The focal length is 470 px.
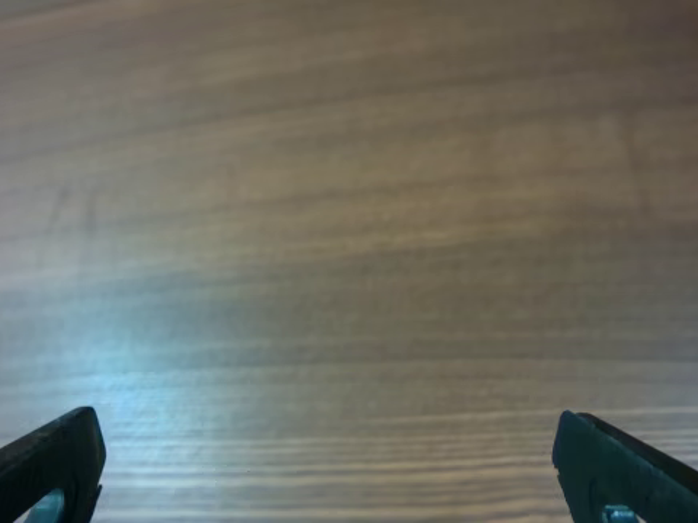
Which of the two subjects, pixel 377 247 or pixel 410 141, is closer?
pixel 377 247

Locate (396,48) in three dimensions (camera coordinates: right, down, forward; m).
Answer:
(0.044, -0.198, 0.438)

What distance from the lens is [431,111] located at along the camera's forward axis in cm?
39.8

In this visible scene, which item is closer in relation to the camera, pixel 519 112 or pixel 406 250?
pixel 406 250

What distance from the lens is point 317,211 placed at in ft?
1.216

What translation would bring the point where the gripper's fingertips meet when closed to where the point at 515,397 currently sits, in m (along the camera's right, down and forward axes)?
(0.103, 0.048, 0.193)

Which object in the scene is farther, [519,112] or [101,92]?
[101,92]

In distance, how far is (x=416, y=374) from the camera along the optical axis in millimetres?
303

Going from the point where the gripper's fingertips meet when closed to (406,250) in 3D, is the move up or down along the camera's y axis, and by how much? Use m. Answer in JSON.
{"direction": "up", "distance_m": 0.043}

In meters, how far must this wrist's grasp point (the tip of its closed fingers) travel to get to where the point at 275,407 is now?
0.226

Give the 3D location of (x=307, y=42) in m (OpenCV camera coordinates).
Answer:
(-0.041, -0.216, 0.462)

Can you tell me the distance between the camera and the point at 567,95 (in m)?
0.382

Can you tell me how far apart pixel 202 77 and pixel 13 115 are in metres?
0.215

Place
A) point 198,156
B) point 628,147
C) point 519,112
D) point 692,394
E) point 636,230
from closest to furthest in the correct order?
point 692,394
point 636,230
point 628,147
point 519,112
point 198,156

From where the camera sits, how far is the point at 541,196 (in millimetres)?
345

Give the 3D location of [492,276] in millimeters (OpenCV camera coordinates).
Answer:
(98, 10, 324)

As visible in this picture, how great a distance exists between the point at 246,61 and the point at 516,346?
367mm

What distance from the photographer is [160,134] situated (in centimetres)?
43.9

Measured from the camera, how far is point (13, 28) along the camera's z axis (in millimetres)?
567

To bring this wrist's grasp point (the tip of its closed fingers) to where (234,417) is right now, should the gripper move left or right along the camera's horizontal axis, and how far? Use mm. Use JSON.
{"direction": "left", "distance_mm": 73}

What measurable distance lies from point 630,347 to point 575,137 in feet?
0.543

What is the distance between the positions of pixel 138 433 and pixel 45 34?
1.654ft

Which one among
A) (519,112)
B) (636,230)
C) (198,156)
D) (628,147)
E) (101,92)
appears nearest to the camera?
(636,230)

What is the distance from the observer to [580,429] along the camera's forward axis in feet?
0.289

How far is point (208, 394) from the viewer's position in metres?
0.319

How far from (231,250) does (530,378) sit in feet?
0.758
